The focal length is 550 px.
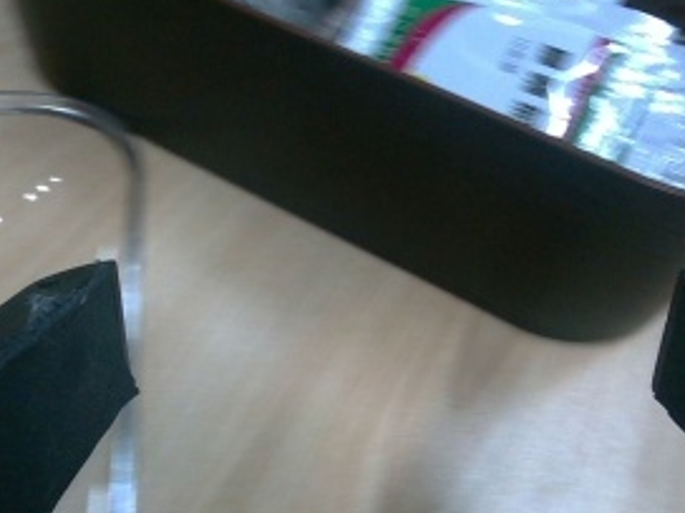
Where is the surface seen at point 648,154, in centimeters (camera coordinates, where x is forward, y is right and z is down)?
(14.4, 8.0, -2.7)

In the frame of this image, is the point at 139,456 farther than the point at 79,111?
No

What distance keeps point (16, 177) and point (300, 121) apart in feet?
0.314

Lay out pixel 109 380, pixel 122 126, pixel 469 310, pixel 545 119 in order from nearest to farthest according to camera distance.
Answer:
pixel 109 380 → pixel 545 119 → pixel 469 310 → pixel 122 126

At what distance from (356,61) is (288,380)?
0.081 m

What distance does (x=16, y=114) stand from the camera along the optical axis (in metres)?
0.187

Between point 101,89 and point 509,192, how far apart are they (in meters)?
0.133

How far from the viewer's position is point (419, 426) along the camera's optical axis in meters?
0.140

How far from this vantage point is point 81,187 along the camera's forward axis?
172 mm

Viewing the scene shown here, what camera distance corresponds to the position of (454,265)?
6.06 inches

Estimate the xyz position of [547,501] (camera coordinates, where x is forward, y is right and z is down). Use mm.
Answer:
(133, 50, 60)

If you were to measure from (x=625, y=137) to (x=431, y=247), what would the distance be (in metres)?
0.058

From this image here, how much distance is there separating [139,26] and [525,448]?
0.152m

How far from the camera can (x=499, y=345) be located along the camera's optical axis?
0.157m

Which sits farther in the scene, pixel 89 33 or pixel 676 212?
pixel 89 33

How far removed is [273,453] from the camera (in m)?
0.131

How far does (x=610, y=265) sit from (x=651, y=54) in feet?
0.210

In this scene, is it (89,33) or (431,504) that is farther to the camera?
(89,33)

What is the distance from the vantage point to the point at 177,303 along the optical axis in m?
0.152

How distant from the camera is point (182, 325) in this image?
0.148 meters

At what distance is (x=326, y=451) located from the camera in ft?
0.437

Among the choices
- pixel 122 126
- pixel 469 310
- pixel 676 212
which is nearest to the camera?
pixel 676 212

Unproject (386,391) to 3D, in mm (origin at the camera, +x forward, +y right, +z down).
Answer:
(145, 12, 36)
